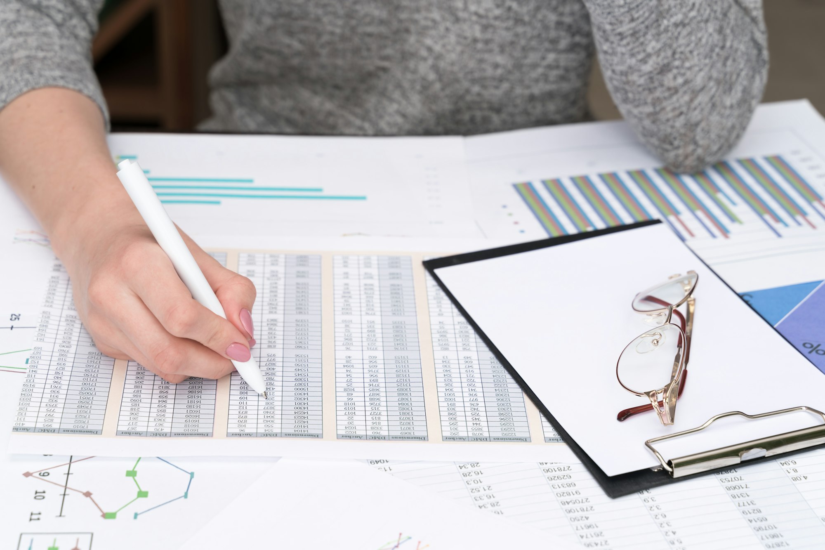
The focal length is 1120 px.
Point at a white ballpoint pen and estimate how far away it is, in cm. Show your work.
Pixel: (180, 256)
Endpoints: (122, 162), (265, 396)
Size in the image = sqrt((265 - 122)^2 + (396 - 162)^2) = 274 px
Physical size ≈ 13.5 cm
Distance = focal length * physical size / size in the image = 1120 * 13.5 / 274 = 55.2 cm
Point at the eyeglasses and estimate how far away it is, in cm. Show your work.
Pixel: (659, 348)
Endpoints: (646, 411), (675, 276)
Size in the image = sqrt((675 - 646)^2 + (411 - 276)^2) = 138 px
Physical size ≈ 7.2 cm
Distance = focal length * physical size / size in the image = 1120 * 7.2 / 138 = 58.4 cm
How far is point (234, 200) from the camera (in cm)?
69.5
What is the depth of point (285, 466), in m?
0.530
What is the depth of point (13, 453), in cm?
52.3
